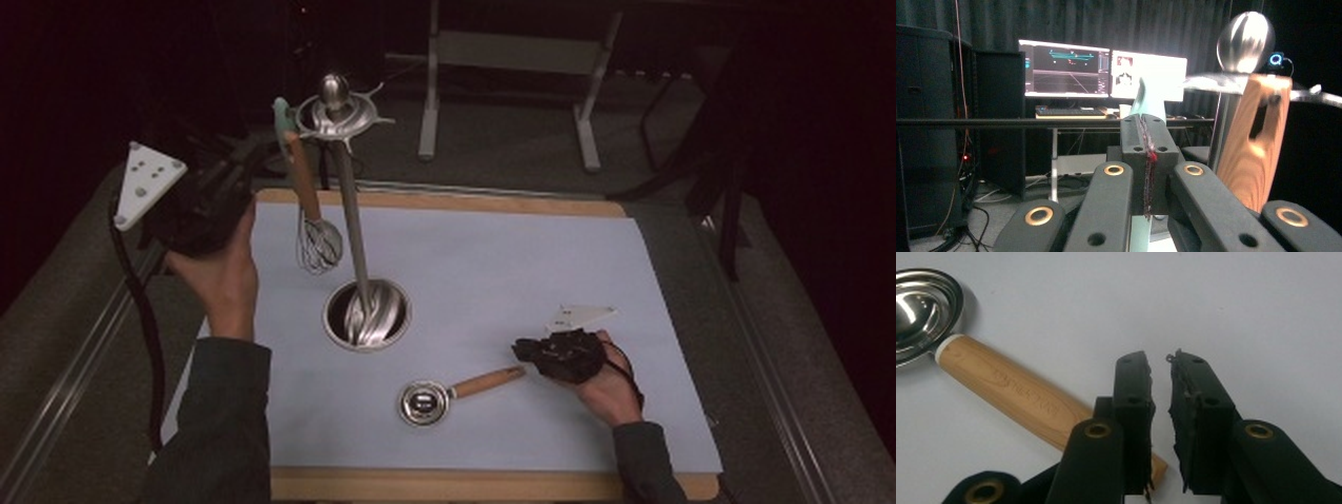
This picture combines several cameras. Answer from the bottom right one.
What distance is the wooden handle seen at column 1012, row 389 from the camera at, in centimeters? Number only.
14.9
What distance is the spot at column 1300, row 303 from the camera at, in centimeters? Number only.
17.9
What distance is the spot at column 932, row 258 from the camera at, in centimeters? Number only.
22.5
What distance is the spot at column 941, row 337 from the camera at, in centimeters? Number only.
17.7
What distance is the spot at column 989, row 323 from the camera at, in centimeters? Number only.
19.3
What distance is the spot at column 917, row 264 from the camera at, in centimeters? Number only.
22.4
